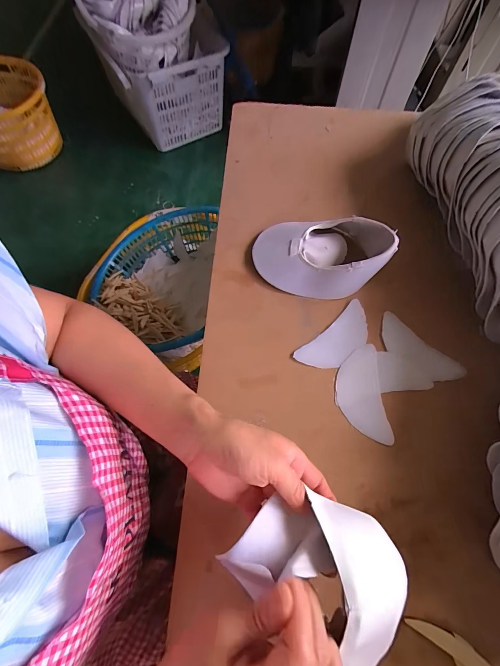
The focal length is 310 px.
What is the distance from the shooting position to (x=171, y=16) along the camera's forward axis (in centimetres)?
153.4

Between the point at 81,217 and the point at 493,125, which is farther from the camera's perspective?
the point at 81,217

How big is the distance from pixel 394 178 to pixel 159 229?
89.6 cm

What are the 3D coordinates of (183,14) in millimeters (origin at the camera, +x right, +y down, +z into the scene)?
(-334, -1604, 1568)

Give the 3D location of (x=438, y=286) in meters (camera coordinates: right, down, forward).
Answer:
(0.267, -0.066, 0.441)

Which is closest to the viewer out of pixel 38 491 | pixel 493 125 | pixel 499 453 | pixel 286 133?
pixel 38 491

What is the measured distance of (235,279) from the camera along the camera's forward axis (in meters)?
0.408

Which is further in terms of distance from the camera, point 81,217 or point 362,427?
point 81,217

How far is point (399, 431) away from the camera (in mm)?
335

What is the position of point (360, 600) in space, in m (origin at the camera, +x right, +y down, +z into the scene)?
(0.071, 0.172, 0.200)

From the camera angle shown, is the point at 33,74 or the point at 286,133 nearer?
the point at 286,133

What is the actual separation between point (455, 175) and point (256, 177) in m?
0.270

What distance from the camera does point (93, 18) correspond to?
1484 mm

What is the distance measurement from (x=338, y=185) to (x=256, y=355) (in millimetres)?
338

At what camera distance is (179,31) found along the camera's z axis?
1547mm

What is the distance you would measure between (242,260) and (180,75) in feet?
5.835

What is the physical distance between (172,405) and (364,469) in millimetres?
207

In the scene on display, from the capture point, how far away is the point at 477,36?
4.223 ft

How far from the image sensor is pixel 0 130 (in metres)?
1.631

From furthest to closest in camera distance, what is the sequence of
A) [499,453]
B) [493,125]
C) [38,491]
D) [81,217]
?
[81,217] > [493,125] > [499,453] > [38,491]

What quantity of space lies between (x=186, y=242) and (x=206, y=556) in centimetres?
109.5

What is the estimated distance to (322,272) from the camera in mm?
381

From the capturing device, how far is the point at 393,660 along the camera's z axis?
262 millimetres
